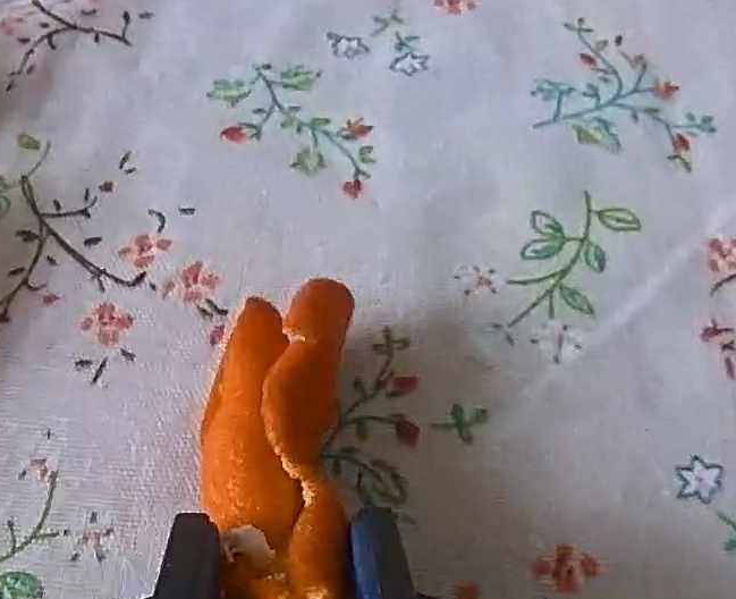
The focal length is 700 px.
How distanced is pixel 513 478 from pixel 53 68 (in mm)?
167

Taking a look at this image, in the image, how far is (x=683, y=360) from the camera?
150mm

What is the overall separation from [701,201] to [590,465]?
75mm

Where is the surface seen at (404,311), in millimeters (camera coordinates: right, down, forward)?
(7, 2, 157)

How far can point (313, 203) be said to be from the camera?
174 millimetres

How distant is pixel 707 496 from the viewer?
133mm

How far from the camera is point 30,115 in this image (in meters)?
0.20

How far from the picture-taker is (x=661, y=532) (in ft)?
0.42

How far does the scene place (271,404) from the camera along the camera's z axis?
0.12 m

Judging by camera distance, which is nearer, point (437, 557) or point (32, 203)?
point (437, 557)

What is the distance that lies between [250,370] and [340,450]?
0.097 ft

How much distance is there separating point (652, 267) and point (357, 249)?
6.4cm

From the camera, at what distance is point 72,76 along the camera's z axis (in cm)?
20.3

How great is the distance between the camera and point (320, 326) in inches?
5.05

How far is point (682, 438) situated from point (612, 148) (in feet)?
0.25

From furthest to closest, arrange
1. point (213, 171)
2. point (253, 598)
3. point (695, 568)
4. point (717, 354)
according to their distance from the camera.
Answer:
1. point (213, 171)
2. point (717, 354)
3. point (695, 568)
4. point (253, 598)

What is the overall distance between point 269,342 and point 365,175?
6.7 cm

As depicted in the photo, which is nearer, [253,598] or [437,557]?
[253,598]

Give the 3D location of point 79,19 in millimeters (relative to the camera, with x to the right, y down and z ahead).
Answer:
(-86, -86, 218)

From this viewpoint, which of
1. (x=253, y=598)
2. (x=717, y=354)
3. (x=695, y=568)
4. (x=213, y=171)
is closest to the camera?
(x=253, y=598)

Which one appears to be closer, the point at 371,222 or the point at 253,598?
the point at 253,598

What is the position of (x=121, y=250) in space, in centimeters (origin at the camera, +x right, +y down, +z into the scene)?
(-5.4, -1.1, 16.7)

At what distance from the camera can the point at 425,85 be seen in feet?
0.65
